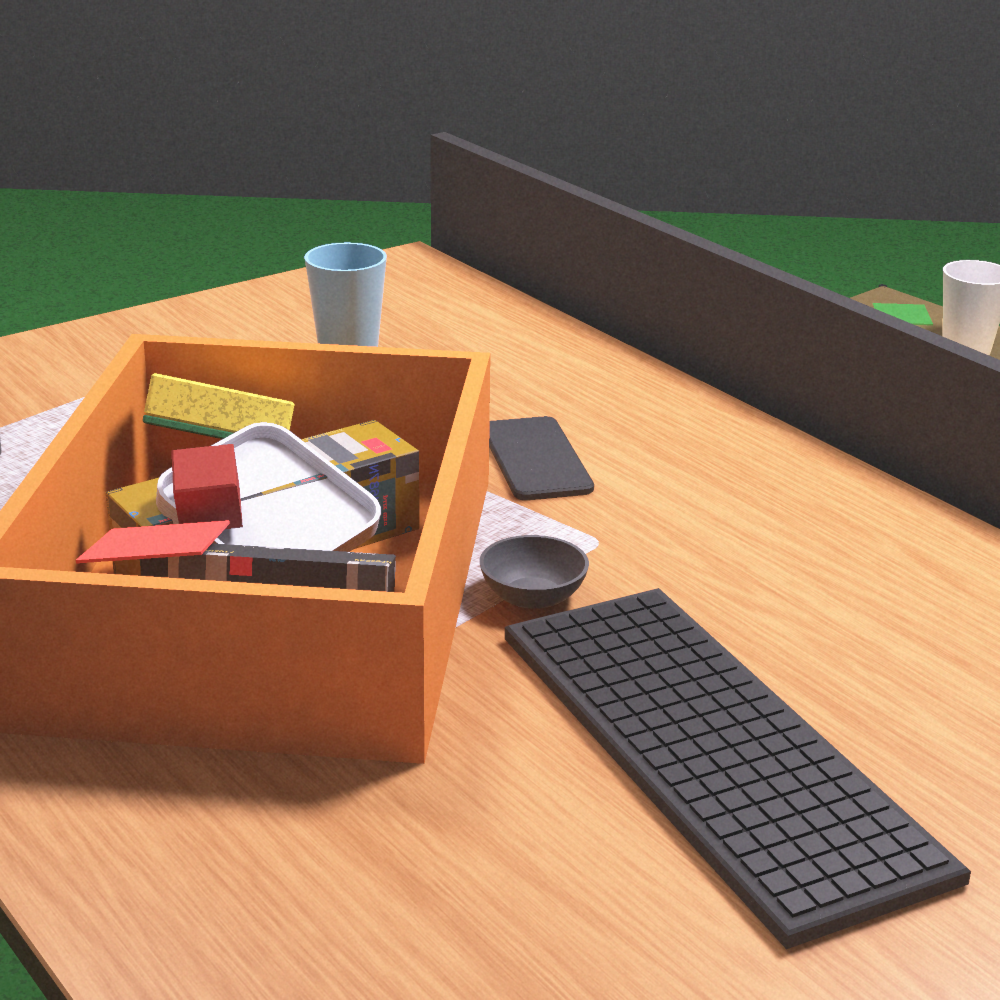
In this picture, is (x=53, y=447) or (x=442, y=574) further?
(x=53, y=447)

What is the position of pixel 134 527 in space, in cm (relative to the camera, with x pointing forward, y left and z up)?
(123.2, 25.7, -1.9)

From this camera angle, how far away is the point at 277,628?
3.606ft

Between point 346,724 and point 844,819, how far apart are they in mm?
319

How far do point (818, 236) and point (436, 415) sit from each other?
138.42 inches

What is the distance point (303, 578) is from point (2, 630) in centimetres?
19.5

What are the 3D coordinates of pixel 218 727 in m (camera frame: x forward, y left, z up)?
(1.140, 0.183, -0.148)

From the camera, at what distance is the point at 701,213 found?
4.936 metres

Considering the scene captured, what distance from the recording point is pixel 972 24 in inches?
183.20

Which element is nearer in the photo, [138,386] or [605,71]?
[138,386]

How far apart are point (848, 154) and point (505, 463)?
11.776ft

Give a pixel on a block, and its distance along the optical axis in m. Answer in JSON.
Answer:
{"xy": [207, 485], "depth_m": 1.232}

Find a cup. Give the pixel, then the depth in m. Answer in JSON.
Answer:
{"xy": [346, 292], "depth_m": 1.638}

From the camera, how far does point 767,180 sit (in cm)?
488.6

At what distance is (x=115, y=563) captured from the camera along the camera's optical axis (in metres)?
1.329

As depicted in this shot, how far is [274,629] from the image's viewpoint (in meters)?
1.100

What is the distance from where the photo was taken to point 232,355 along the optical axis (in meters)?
1.442

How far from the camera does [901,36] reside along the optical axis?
4.680 metres

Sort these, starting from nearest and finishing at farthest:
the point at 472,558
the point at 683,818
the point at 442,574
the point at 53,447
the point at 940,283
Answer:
1. the point at 683,818
2. the point at 442,574
3. the point at 53,447
4. the point at 472,558
5. the point at 940,283
